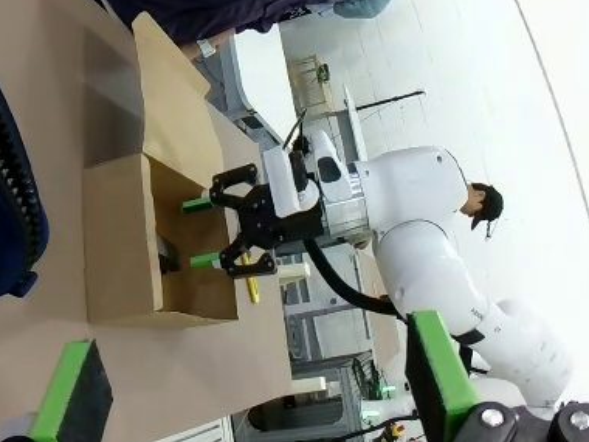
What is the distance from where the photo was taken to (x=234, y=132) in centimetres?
119.7

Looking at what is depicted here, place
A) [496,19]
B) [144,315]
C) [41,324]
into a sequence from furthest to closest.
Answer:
[496,19] > [144,315] > [41,324]

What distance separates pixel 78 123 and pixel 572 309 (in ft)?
13.161

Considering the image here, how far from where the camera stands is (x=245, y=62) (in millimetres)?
1422

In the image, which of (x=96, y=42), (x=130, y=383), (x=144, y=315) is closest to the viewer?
(x=144, y=315)

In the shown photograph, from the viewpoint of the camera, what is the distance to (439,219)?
69.3 centimetres

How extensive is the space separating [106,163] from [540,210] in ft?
13.208

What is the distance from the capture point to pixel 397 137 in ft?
14.924

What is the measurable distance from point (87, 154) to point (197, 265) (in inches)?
9.00

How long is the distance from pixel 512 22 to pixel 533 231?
1802mm

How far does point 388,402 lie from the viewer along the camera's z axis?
2.690 metres

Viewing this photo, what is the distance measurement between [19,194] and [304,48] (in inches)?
191.71

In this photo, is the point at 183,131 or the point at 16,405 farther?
the point at 183,131

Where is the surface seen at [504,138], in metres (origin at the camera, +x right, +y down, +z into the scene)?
(1.690, -0.631, 4.258)

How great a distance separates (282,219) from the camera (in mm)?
653

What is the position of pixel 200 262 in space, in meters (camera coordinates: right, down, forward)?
(-0.130, 0.059, 0.775)

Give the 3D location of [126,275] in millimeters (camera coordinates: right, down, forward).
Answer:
(-180, 60, 586)

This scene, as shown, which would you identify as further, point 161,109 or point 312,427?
point 312,427

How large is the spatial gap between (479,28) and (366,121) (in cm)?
130.4

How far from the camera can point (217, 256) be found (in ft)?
2.481

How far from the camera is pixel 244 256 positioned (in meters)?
0.716

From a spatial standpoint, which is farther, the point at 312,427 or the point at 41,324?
the point at 312,427

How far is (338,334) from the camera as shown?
3.806 meters
